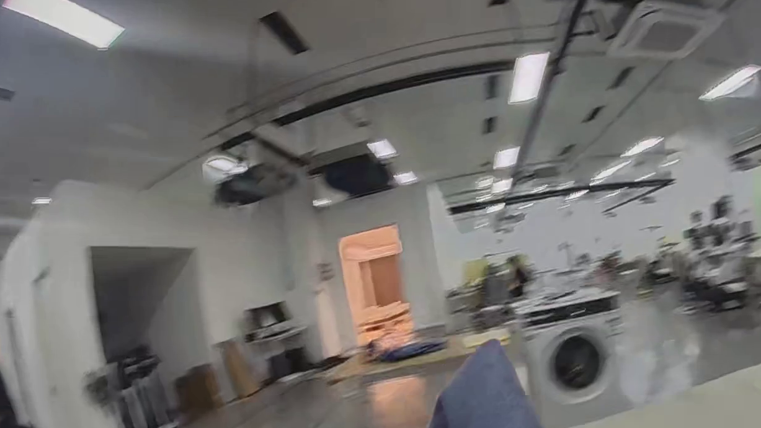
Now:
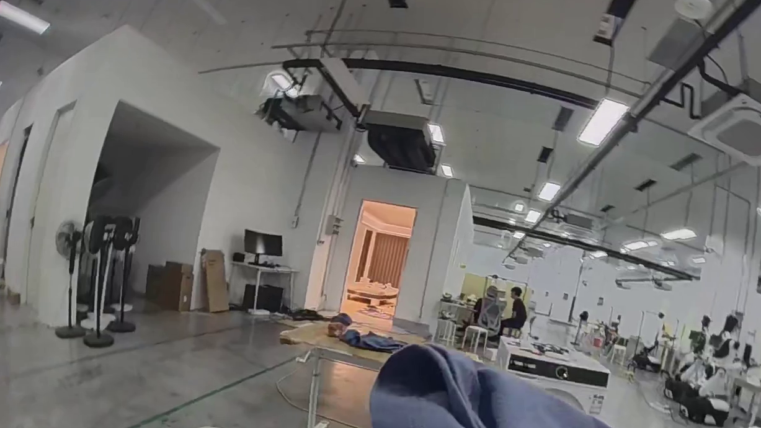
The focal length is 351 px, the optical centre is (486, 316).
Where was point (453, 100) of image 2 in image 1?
[386, 113]
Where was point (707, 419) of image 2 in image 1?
[730, 304]
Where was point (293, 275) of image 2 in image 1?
[306, 332]
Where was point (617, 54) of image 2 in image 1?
[516, 8]
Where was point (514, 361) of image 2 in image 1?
[529, 318]
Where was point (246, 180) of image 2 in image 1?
[231, 264]
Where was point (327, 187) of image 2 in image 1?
[304, 239]
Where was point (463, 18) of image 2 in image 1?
[361, 37]
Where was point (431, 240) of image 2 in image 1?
[417, 247]
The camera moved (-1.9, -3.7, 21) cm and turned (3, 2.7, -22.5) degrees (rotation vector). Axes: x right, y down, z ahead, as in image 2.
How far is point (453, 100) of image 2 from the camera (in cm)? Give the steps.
Same point in image 1: (386, 113)
Lens distortion: too large to triangulate
Estimated depth ≈ 701.4 cm
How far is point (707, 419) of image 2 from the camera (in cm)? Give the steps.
Same point in image 1: (730, 304)
Lens distortion: too large to triangulate
Estimated depth ≈ 424.8 cm
